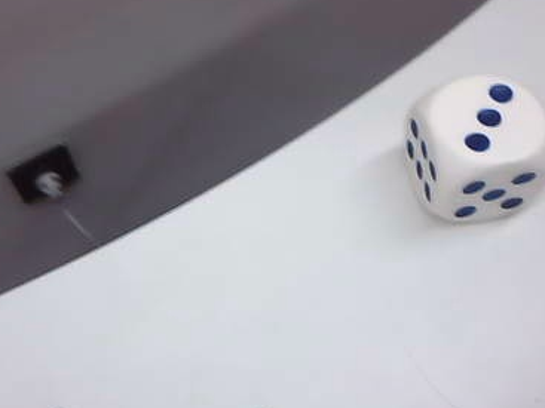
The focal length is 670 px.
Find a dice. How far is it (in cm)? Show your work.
Location: (475, 152)
Opposite edges: (476, 76), (476, 220)
Size in the image = 220 − 76 = 144 px
True size ≈ 10.5 cm
Depth = focal length × true size ÷ size in the image = 670 × 10.5 ÷ 144 = 48.9 cm
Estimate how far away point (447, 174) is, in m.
0.460
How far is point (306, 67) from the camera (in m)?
1.134
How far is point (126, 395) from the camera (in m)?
0.460
